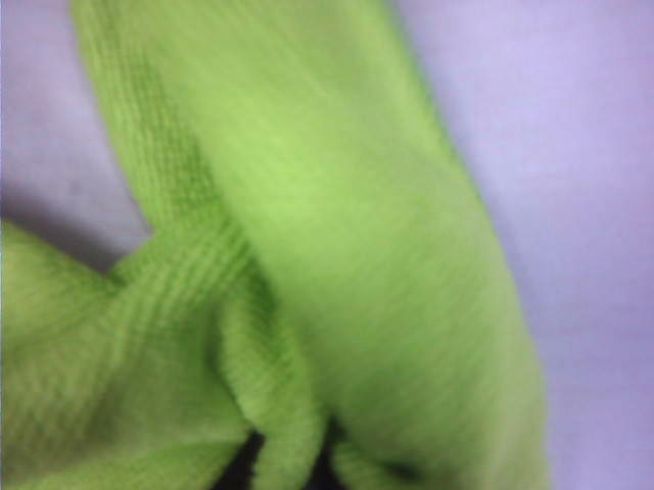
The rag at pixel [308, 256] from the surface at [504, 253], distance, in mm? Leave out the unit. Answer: 47
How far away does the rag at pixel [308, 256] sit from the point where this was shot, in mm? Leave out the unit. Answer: 89
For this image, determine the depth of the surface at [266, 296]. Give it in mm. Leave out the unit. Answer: 100
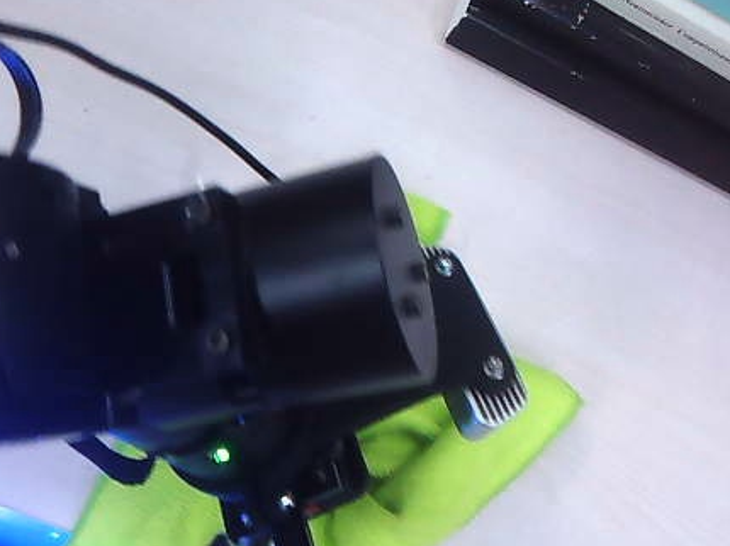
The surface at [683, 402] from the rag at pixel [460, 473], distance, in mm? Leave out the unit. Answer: 174
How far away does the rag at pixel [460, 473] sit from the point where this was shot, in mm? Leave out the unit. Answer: 355
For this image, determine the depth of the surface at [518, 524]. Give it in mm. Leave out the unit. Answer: 412
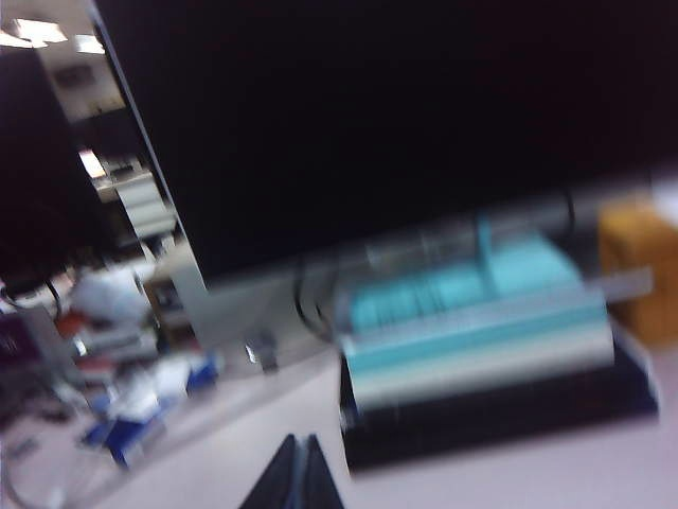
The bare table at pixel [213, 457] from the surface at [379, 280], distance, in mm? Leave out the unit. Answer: 283
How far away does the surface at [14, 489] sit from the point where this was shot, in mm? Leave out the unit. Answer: 579
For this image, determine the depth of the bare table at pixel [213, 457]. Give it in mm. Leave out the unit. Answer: 542
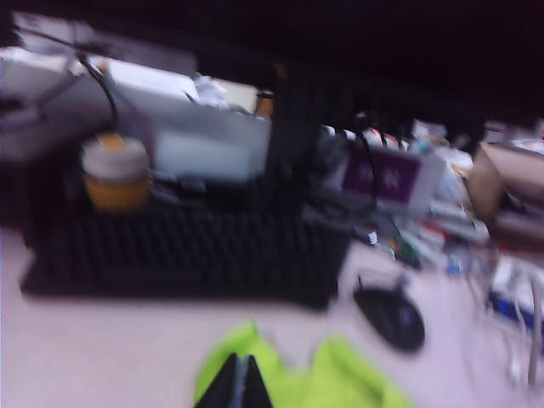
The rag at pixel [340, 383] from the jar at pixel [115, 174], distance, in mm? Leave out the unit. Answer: 378
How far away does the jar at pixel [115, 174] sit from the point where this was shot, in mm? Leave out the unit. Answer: 516
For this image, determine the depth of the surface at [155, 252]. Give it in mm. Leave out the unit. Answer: 473
